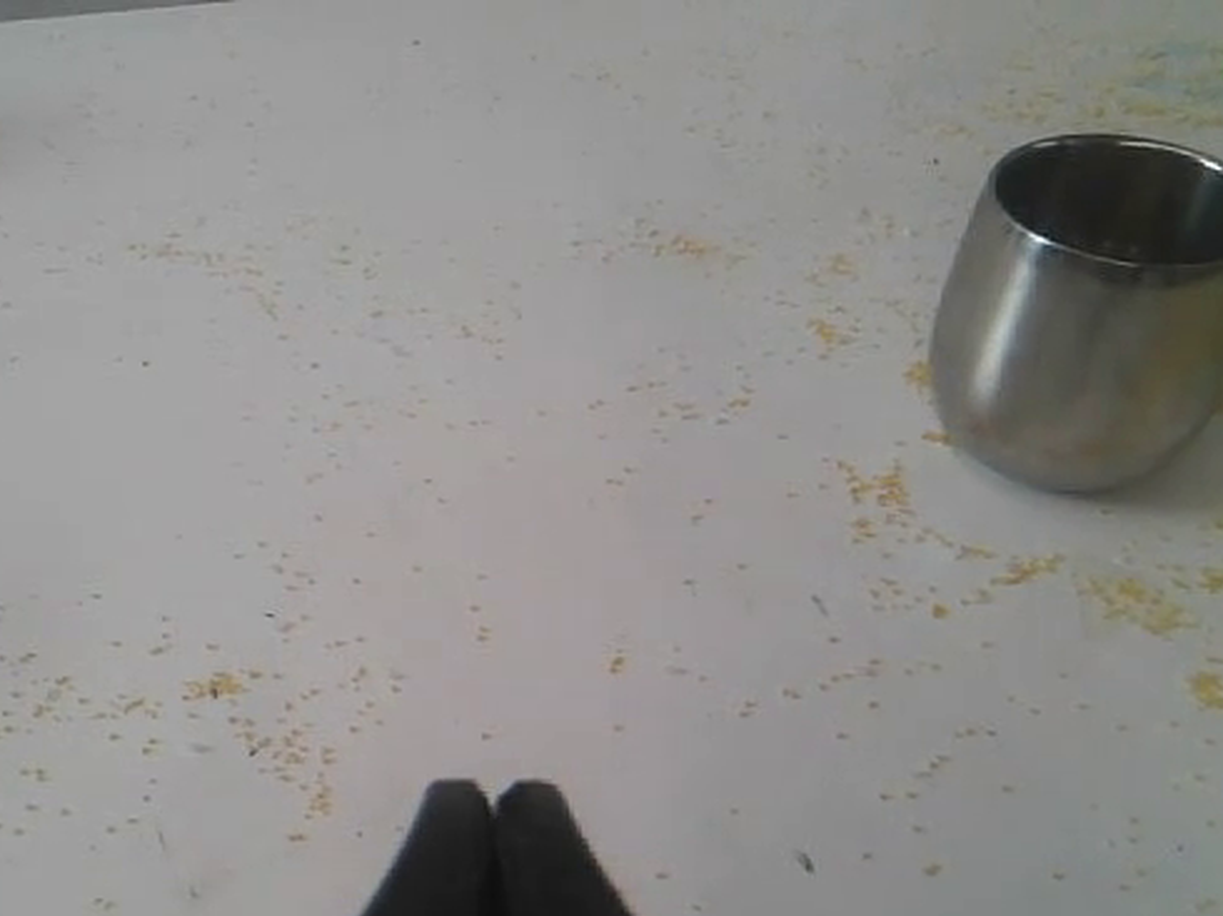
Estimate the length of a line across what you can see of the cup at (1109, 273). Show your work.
Real size ≈ 9.4 cm
Edges: (1033, 487), (1156, 142)
Size in pixels = sqrt((1156 - 1033)^2 + (487 - 142)^2) = 366 px
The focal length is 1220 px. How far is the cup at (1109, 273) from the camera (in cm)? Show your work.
Depth = focal length * real size / size in pixels = 1220 * 9.4 / 366 = 31.3 cm
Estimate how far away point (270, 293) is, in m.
0.444
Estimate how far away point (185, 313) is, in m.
0.437
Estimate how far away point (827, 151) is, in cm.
49.2
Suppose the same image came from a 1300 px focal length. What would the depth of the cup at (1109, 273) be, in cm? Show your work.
Depth = focal length * real size / size in pixels = 1300 * 9.4 / 366 = 33.4 cm
